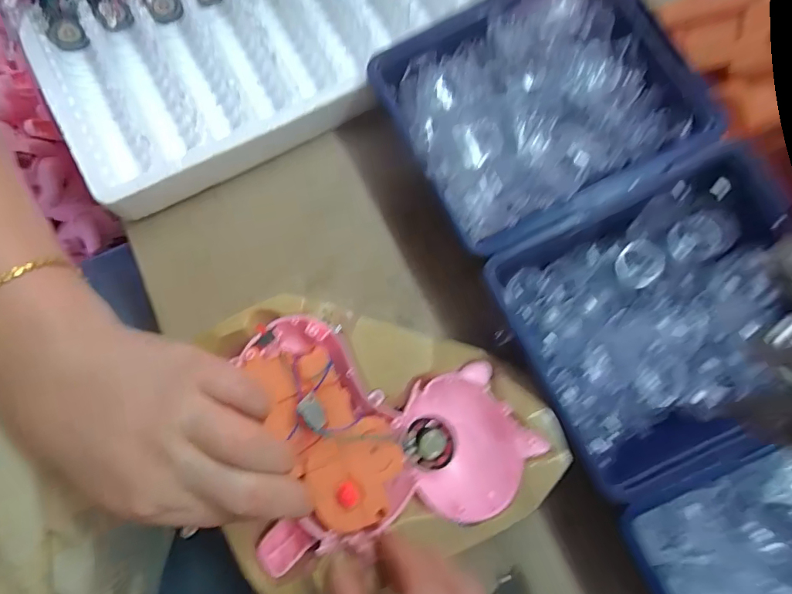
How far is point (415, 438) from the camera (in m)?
0.218
